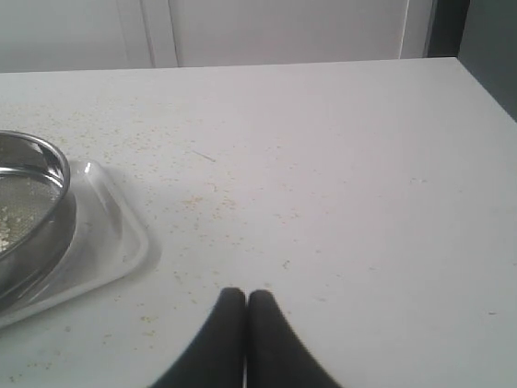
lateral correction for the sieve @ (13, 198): Left
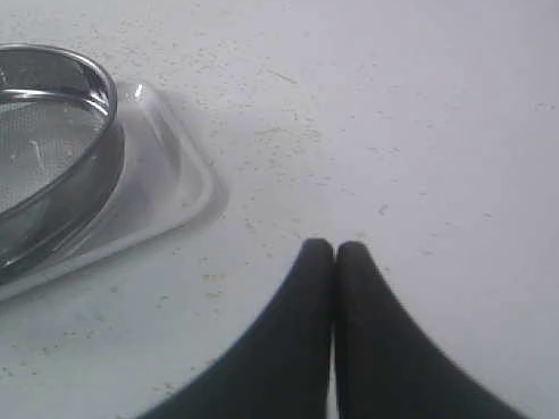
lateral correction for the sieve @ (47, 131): Left
